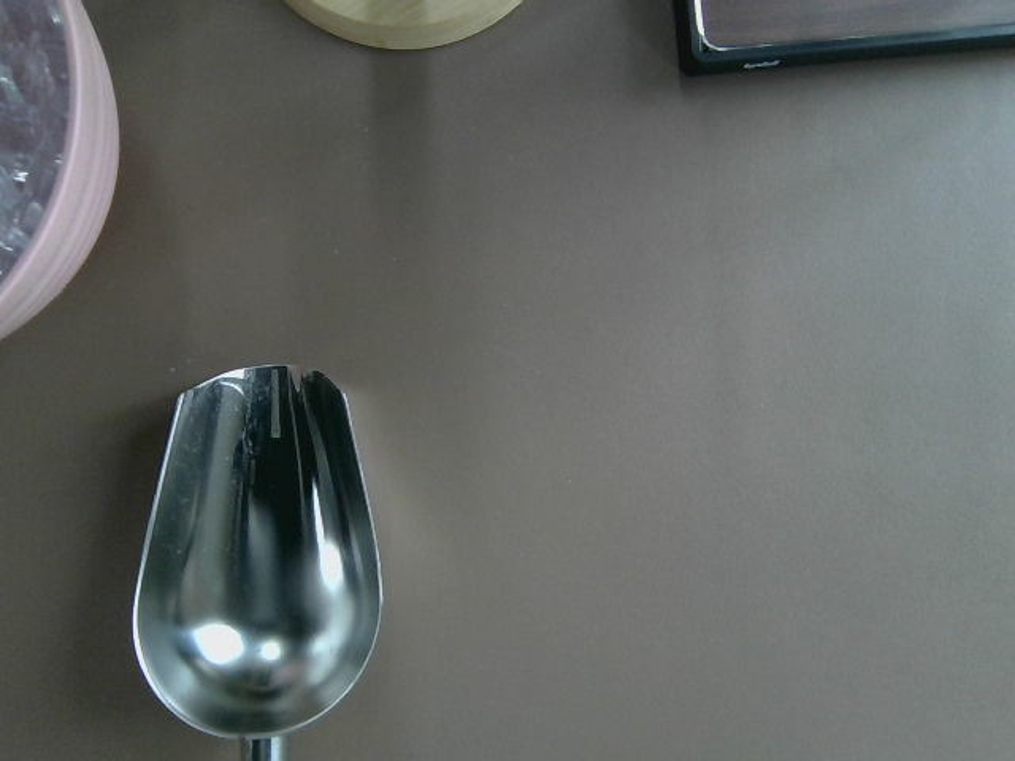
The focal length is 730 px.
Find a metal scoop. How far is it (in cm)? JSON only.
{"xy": [262, 555], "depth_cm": 30.7}
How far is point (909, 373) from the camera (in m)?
0.345
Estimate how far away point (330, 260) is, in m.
0.332
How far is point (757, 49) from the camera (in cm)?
32.7
